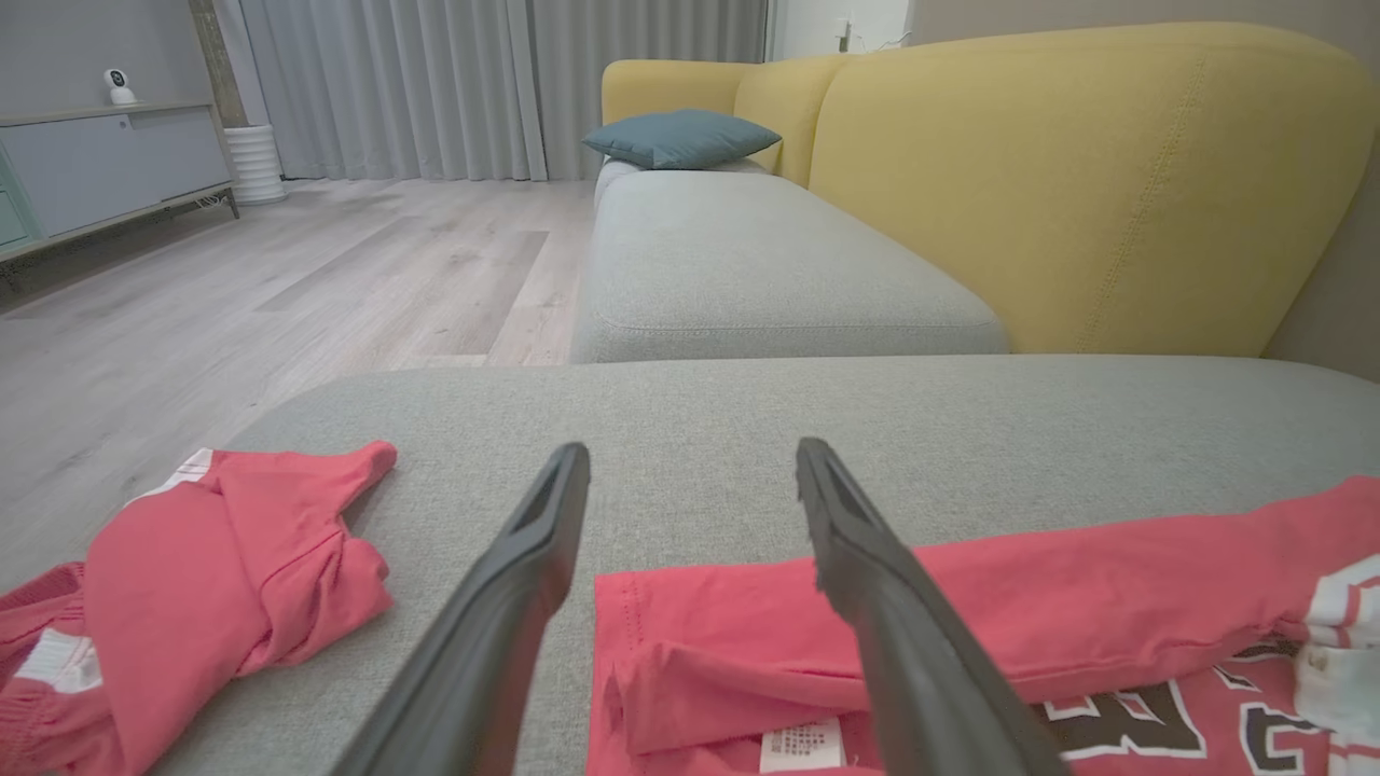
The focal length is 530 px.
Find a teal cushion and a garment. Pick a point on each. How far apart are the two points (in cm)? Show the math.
Teal cushion: at (687, 138), depth ~ 157.4 cm
Garment: at (228, 578), depth ~ 20.3 cm
Gap across the image ~ 90.7 cm
Depth gap = 157.4 - 20.3 = 137.1 cm
Distance = sqrt(gap across the image**2 + depth gap**2) = sqrt(90.7**2 + 137.1**2) = 164.4 cm
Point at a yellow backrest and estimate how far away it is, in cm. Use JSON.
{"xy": [1114, 168], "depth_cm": 56.9}
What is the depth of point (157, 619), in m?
0.189
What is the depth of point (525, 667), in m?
0.071
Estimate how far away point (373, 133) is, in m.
3.234
